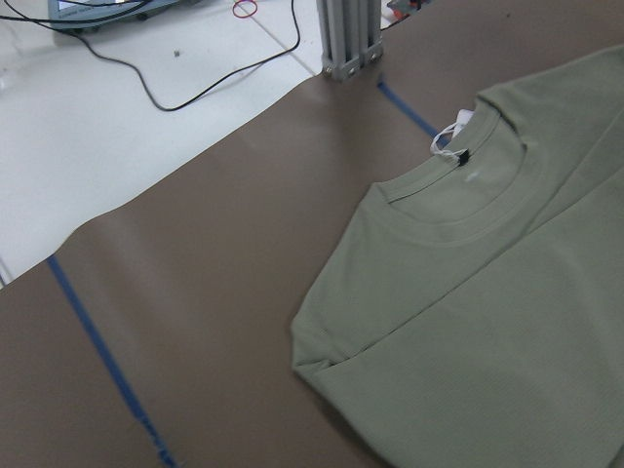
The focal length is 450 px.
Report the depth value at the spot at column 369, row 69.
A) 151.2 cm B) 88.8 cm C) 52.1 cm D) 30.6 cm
C
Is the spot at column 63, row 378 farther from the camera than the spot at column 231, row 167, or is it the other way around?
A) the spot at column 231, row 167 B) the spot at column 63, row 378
A
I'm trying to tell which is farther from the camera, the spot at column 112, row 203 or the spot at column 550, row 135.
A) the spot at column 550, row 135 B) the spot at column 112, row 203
B
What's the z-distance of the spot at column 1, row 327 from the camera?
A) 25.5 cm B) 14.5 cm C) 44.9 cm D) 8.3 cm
C
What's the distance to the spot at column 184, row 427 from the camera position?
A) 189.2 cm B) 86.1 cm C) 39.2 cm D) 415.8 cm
C
